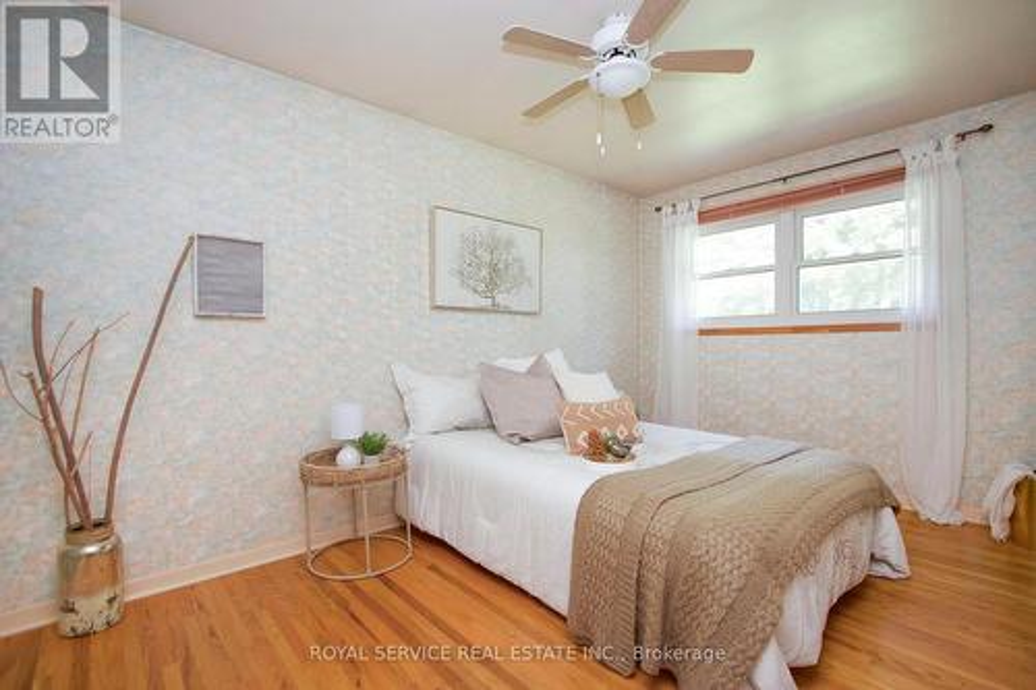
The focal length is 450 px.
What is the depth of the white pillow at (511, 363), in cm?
299.1
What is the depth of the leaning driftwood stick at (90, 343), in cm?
179.3
